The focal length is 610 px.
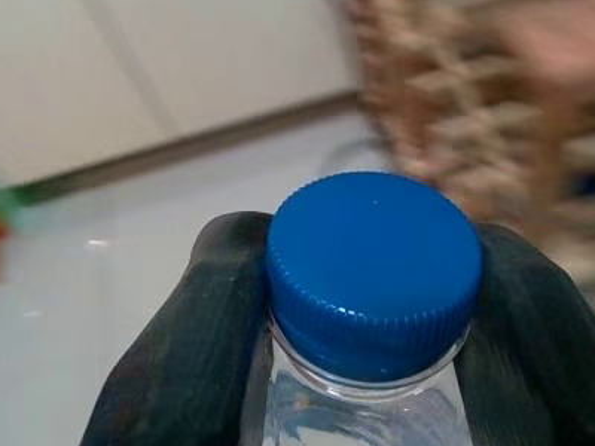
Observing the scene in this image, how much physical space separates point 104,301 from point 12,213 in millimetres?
224

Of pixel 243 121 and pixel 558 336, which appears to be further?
pixel 243 121

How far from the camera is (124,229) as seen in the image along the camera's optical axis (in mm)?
919

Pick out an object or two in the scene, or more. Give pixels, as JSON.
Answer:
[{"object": "blue-capped water bottle", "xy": [372, 277]}]

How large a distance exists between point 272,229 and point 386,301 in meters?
0.02

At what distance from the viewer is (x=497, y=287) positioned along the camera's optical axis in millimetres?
72

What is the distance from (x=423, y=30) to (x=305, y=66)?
352 millimetres

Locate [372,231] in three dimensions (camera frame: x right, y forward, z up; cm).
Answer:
(1.0, 8.0, -0.1)

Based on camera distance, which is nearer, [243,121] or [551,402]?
[551,402]

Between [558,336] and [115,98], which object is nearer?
[558,336]

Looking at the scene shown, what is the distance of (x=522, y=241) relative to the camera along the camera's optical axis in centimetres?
8.0

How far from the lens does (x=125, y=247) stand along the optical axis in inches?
35.63

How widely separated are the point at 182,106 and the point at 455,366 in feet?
2.66

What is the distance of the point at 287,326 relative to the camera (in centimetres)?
7.8

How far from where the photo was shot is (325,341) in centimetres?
7.5

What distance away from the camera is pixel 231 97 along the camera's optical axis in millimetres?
851

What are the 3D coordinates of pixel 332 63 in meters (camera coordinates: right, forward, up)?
(0.049, 0.830, 0.222)

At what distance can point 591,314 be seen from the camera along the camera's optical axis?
68 millimetres
